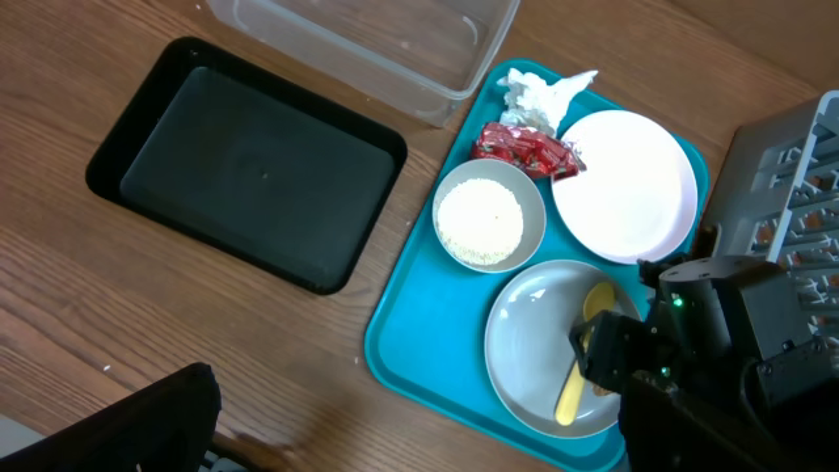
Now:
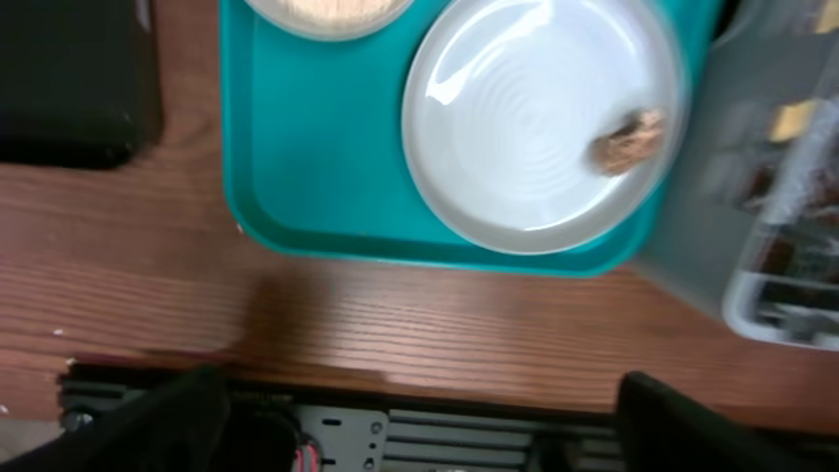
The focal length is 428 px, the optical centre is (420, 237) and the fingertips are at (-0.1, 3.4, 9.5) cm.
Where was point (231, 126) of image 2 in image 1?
[387, 295]
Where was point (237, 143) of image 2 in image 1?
[385, 306]
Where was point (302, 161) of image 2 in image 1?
[417, 330]
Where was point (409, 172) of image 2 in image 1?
[484, 357]
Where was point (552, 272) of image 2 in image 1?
[555, 462]
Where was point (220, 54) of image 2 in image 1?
[401, 255]
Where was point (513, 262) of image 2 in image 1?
[531, 445]
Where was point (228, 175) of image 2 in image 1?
[372, 324]
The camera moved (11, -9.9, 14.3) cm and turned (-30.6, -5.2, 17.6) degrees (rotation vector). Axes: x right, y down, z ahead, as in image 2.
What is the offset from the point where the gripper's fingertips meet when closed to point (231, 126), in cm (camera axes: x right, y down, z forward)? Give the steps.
Match in image 1: (387, 295)
Lens distortion: small
Without the rotation = (387, 295) rotated by (30.6, 5.2, -17.6) degrees = (408, 62)
Parallax in x = 408 - 231 = 177 px
Pixels from centre = 408 - 420 = -12 px
Depth = (focal length * move right - pixels from centre * move ahead) / parallax = (428 * 11 - (-12) * 14.3) / 177 = (4708 - (-171.6)) / 177 = 4879.6 / 177 = 27.6 cm
Right of the camera = (x - centre x) * depth / focal length = (231 - 420) * 27.6 / 428 = -12.2 cm
Down from the camera = (y - centre y) * depth / focal length = (126 - 237) * 27.6 / 428 = -7.2 cm
Offset = (right, down, depth) - fingertips = (-12.2, -7.2, 27.6) - (-0.1, 3.4, 9.5) = (-12.1, -10.6, 18.1) cm
Is that point where the fingertips would close? no
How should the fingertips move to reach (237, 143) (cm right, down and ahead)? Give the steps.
Match in image 1: (385, 306)
Lens distortion: small
Without the rotation = (385, 306) rotated by (30.6, 5.2, -17.6) degrees = (410, 75)
Parallax in x = 410 - 237 = 173 px
Pixels from centre = 410 - 420 = -10 px
Depth = (focal length * move right - pixels from centre * move ahead) / parallax = (428 * 11 - (-10) * 14.3) / 173 = (4708 - (-143)) / 173 = 4851 / 173 = 28.0 cm
Right of the camera = (x - centre x) * depth / focal length = (237 - 420) * 28.0 / 428 = -12.0 cm
Down from the camera = (y - centre y) * depth / focal length = (143 - 237) * 28.0 / 428 = -6.1 cm
Offset = (right, down, depth) - fingertips = (-12.0, -6.1, 28.0) - (-0.1, 3.4, 9.5) = (-11.9, -9.5, 18.5) cm
Is that point where the fingertips would close? no
